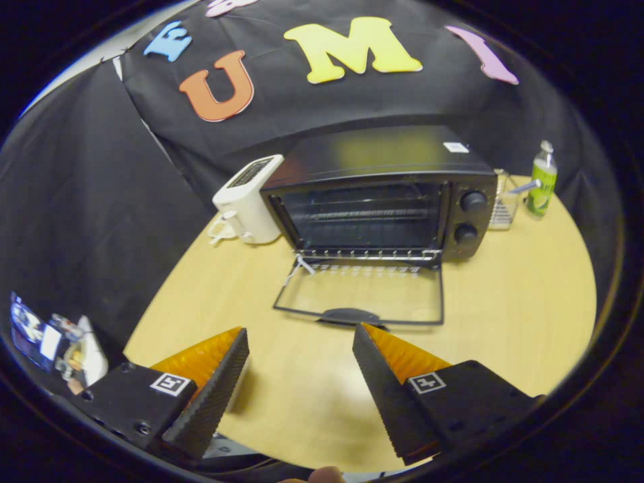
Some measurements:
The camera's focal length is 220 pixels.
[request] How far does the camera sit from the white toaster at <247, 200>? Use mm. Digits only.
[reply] 414
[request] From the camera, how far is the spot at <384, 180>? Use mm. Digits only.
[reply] 253
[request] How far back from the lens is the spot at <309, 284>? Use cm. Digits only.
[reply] 39.3
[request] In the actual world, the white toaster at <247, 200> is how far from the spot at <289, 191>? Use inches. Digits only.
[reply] 5.9
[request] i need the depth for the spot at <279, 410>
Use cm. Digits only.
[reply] 20.8
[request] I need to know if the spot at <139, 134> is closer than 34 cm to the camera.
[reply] nope
